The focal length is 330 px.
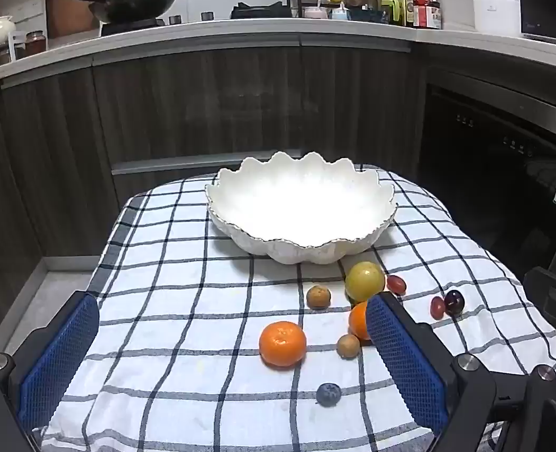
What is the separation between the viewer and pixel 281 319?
349 mm

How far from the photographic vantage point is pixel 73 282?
3.369ft

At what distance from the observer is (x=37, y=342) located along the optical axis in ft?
0.220

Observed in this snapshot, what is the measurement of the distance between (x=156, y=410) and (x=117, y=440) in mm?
46

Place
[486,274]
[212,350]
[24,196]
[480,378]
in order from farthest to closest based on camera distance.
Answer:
[24,196] > [486,274] > [212,350] > [480,378]

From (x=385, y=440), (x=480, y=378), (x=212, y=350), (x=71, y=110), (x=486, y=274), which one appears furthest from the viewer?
(x=71, y=110)

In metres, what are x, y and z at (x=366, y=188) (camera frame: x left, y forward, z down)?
(-0.150, 0.530, -0.061)

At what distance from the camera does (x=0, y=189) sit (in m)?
0.747

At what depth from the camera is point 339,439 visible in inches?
8.83

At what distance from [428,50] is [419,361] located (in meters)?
1.011

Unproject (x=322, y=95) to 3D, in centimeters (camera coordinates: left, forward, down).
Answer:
(-13.8, 88.2, -37.3)

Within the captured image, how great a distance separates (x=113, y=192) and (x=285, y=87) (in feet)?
2.043

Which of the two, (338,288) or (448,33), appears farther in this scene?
(448,33)

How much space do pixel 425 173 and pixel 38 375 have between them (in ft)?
3.554

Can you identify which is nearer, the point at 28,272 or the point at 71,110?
the point at 71,110

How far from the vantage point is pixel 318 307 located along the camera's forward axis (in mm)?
364

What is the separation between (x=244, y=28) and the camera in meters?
0.727

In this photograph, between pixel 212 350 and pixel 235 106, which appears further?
pixel 235 106

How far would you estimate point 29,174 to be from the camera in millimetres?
837

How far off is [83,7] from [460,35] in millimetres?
1424

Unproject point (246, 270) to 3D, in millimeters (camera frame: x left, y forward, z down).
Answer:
(41, 424, 58)

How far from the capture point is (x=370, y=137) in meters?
0.977

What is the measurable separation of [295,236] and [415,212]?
0.745 feet
